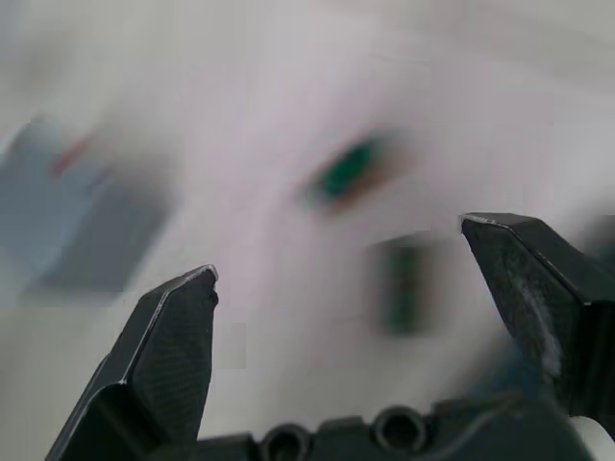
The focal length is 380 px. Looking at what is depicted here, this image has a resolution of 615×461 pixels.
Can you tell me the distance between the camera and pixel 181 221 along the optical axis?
0.676 feet

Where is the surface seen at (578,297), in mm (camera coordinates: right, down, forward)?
(43, 11, 60)

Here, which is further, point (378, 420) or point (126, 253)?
point (126, 253)

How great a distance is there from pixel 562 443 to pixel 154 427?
61 millimetres

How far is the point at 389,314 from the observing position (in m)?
0.17

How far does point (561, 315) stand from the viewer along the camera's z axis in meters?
0.06

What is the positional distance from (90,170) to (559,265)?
233 millimetres

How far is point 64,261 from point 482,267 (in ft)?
0.70

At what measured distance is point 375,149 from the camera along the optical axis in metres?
0.19

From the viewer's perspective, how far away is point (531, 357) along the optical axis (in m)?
0.07

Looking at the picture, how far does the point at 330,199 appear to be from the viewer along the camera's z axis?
0.627ft

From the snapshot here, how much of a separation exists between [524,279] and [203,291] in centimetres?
7.4

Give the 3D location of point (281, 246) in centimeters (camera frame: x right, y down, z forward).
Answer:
(-1.4, 0.9, 19.2)

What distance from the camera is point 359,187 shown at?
0.617ft

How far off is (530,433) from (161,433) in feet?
0.19

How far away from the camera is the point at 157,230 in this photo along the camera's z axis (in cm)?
20.7

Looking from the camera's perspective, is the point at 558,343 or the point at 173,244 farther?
the point at 173,244

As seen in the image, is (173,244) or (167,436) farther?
(173,244)

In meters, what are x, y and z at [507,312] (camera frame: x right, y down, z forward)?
(0.044, 0.019, 0.083)

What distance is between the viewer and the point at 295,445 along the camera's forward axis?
0.06 metres
